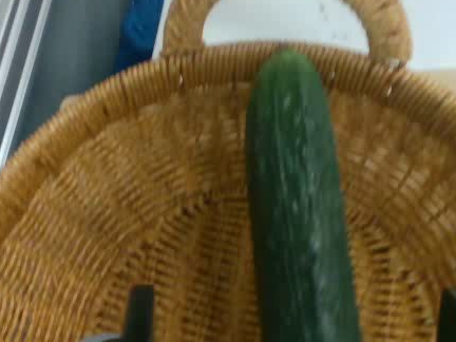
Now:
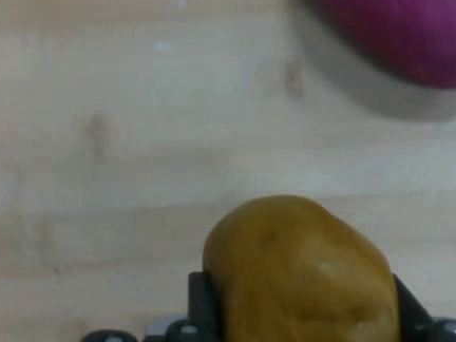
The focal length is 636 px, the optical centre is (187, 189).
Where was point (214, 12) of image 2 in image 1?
out of view
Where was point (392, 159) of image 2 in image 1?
out of view
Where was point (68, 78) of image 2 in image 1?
out of view
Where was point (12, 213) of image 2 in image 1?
out of view
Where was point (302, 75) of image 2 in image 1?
out of view
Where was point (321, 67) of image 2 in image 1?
out of view
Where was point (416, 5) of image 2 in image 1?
out of view
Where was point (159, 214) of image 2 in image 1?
out of view
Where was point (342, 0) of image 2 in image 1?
out of view
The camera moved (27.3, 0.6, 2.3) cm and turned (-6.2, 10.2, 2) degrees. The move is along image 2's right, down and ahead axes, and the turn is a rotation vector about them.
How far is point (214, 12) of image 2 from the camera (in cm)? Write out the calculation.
Match in image 1: out of view, so can't triangulate
Estimated depth ~ 32.3 cm
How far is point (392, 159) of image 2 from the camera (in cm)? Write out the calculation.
Match in image 1: out of view, so can't triangulate
Estimated depth ~ 29.7 cm
